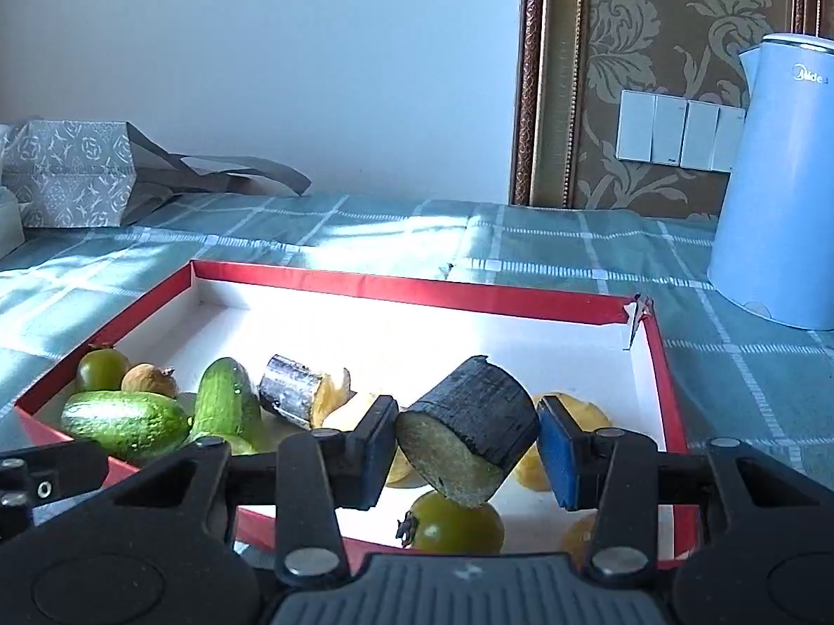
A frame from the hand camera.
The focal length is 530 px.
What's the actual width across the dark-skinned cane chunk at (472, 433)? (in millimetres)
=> 35 millimetres.
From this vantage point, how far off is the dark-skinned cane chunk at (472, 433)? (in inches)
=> 4.8 inches.
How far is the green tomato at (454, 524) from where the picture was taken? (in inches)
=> 6.7 inches.
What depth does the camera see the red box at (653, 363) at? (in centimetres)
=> 26.7 centimetres.
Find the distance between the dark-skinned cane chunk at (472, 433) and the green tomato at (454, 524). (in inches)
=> 2.7 inches.
